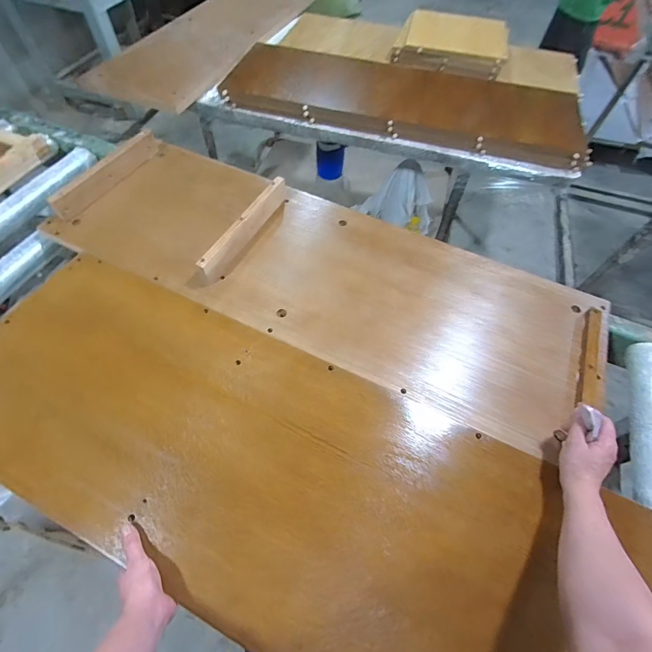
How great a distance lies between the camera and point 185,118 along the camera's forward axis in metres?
2.184

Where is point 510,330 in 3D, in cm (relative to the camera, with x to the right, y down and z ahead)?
(36.1, 0.9, 69.1)

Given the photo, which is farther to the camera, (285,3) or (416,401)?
(285,3)

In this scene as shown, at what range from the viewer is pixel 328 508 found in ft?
1.708

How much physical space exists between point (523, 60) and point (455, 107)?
1.378ft

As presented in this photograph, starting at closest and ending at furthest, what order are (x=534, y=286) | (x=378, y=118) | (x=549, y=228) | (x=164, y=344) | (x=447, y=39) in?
(x=164, y=344), (x=534, y=286), (x=378, y=118), (x=447, y=39), (x=549, y=228)

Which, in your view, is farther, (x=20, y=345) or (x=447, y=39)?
(x=447, y=39)

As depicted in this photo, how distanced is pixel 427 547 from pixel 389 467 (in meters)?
0.113

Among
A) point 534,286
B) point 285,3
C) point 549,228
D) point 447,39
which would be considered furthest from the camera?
point 549,228

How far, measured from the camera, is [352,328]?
0.690m

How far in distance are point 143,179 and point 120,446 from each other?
2.137 ft

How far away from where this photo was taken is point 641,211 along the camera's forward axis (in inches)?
82.89

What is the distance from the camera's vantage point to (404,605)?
45.9 cm

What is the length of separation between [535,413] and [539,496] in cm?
13.7

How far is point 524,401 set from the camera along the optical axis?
616 millimetres

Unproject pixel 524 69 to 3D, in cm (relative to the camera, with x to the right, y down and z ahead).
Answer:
(70.5, -91.0, 125.1)

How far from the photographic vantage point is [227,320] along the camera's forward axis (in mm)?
679

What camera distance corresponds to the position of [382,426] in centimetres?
57.7

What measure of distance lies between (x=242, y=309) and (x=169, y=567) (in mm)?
422

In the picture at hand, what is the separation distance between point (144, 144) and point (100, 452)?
75.7 centimetres

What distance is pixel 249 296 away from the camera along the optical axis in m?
0.715

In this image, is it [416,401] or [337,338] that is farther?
[337,338]

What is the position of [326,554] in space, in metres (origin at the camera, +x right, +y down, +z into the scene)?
(0.000, 0.318, 0.491)
